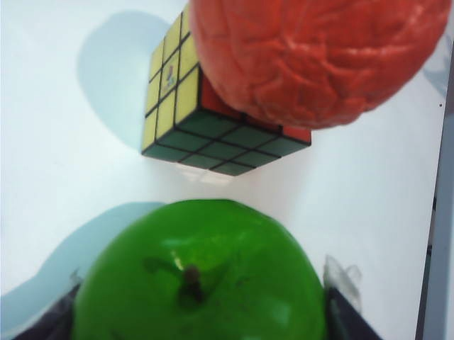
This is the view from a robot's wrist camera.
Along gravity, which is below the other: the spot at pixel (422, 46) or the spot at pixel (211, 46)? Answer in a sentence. The spot at pixel (211, 46) is lower.
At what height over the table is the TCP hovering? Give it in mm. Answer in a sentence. I'd estimate 56 mm.
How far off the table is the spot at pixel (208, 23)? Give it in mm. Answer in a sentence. Its height is 84 mm.
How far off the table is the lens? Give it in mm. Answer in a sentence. The camera is at 145 mm.
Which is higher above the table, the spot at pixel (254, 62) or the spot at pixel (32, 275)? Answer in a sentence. The spot at pixel (254, 62) is higher.
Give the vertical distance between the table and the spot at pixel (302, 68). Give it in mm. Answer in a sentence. Its height is 100 mm.
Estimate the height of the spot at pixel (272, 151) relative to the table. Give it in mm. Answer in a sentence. It's 42 mm up.
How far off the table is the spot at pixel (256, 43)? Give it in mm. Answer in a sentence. Its height is 94 mm.
